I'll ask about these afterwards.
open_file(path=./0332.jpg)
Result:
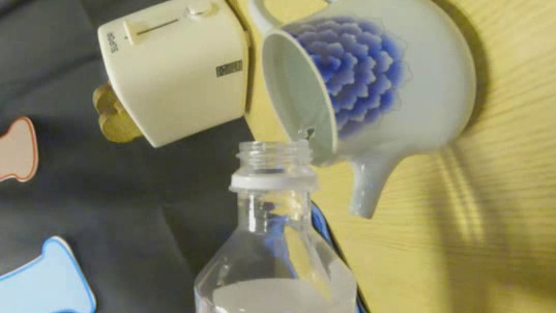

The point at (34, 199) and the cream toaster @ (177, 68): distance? About 41.8 cm.
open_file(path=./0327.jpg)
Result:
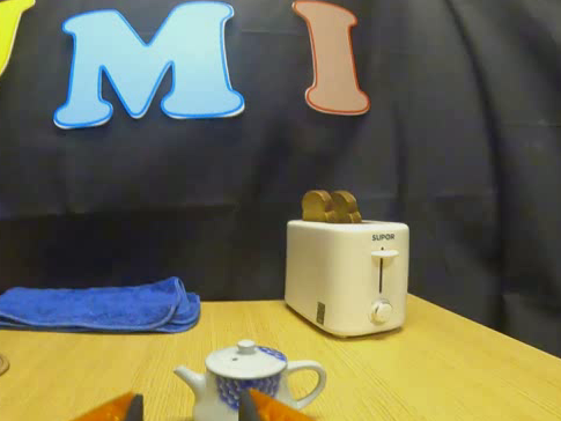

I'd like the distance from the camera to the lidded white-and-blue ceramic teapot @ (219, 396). Around 22.0 cm.
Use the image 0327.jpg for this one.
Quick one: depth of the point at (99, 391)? It's 27.7 cm away.
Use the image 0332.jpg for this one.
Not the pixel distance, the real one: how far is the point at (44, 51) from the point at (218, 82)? Roughly 48.6 cm.
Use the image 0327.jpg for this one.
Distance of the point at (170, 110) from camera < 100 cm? yes
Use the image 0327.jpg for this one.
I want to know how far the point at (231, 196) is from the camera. Roughly 64.0 cm.
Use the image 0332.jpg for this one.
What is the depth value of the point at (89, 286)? Looks like 46.0 cm.
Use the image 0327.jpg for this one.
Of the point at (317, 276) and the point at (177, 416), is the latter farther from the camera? no
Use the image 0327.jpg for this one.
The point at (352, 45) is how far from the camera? It's roughly 71.9 cm from the lens.
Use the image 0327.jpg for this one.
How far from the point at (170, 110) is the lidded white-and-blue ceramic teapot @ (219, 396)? It's about 54.4 cm.
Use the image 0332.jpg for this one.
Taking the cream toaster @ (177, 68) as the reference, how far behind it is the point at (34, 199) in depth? 15.4 cm farther.
